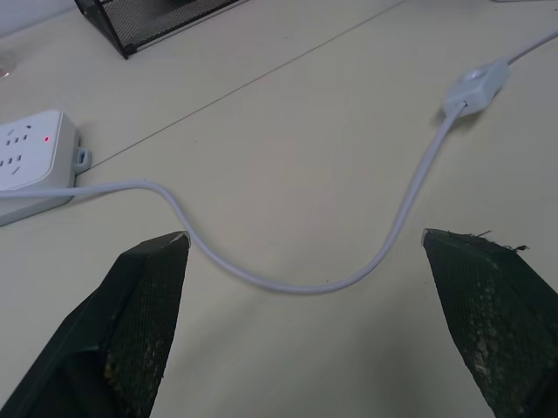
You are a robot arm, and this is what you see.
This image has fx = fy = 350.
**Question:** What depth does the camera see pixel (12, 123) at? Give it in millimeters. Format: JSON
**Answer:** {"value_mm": 275}

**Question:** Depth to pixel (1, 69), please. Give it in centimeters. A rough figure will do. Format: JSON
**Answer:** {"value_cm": 43}

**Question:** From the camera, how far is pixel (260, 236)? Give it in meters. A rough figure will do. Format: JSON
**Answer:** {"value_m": 0.19}

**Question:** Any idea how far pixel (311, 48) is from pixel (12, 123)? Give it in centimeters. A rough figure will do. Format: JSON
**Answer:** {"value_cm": 27}

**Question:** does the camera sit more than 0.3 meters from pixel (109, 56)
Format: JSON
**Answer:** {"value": true}

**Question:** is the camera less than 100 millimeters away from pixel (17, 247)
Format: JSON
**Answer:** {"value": false}

